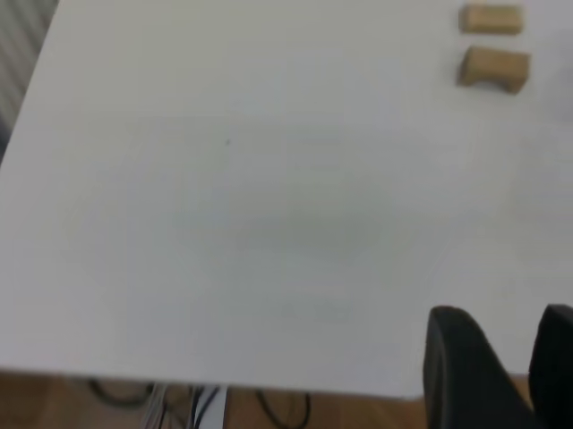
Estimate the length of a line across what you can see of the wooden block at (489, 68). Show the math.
Actual span: about 6.3 cm
Opposite edges: (462, 65), (528, 74)
Span in the image = sqrt((528 - 462)^2 + (74 - 65)^2) = 67 px
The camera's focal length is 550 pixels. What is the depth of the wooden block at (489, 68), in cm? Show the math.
Distance from the camera = focal length * actual span / span in the image = 550 * 6.3 / 67 = 51.7 cm
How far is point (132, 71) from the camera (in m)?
0.585
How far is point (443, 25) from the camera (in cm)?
60.4
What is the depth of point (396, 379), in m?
0.447
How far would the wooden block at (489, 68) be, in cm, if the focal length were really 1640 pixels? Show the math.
Distance from the camera = focal length * actual span / span in the image = 1640 * 6.3 / 67 = 154.2 cm
